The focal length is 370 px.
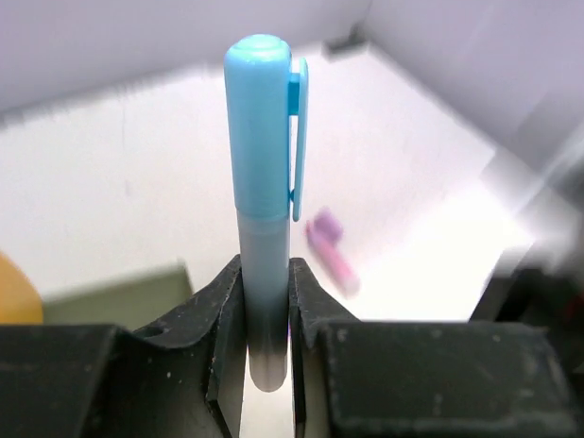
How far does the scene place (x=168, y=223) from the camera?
1.436 feet

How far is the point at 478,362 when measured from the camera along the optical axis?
0.032 meters

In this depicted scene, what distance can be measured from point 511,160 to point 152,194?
23.18 inches

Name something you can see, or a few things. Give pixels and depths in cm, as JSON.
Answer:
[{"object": "purple-capped pink pen", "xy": [329, 248], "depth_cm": 46.2}, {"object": "light-blue capped pen", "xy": [263, 135], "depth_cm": 8.5}]

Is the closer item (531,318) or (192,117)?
(531,318)

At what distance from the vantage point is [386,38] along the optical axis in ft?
2.682

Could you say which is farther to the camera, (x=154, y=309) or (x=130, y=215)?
(x=130, y=215)

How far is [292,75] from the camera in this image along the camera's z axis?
0.279ft

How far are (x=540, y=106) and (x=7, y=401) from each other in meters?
0.795

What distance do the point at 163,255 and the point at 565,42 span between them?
679 millimetres

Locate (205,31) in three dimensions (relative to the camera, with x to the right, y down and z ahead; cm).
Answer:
(-14.6, -31.6, 62.3)

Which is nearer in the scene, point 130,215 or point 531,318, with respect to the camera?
point 531,318

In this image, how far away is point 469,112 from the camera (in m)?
0.710

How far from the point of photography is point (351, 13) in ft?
2.670

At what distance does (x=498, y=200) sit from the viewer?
580 mm

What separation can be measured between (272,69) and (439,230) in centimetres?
49.1

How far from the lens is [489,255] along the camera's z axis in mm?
515

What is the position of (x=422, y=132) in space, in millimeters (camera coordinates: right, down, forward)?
(222, -147, 634)
